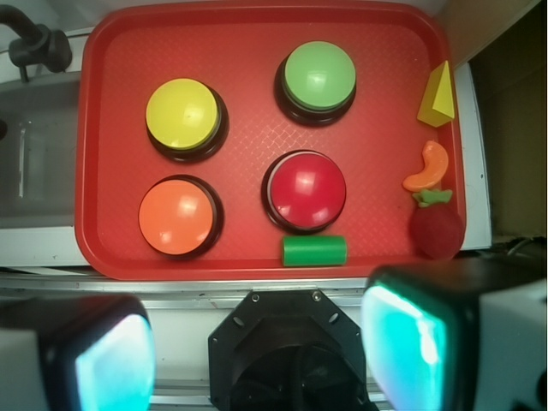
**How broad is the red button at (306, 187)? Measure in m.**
0.075

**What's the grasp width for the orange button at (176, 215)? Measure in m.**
0.069

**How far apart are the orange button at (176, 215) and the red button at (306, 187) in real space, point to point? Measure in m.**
0.122

